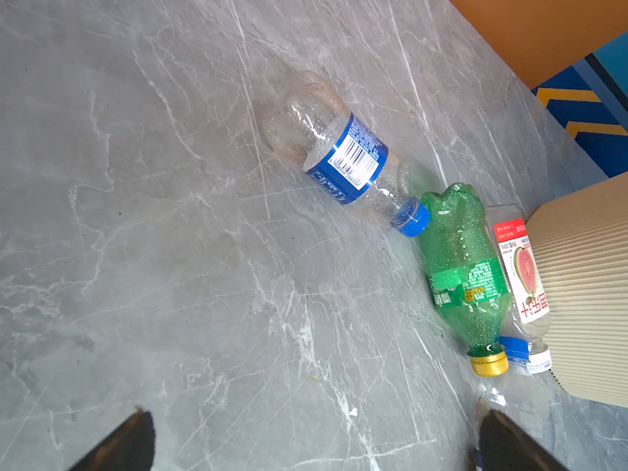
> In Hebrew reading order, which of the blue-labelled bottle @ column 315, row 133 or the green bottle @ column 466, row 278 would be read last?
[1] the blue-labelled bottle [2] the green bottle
[1] the blue-labelled bottle
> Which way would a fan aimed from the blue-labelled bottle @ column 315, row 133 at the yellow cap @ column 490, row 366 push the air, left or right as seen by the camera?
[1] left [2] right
[2] right
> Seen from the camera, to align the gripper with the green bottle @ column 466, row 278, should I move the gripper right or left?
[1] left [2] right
[2] right
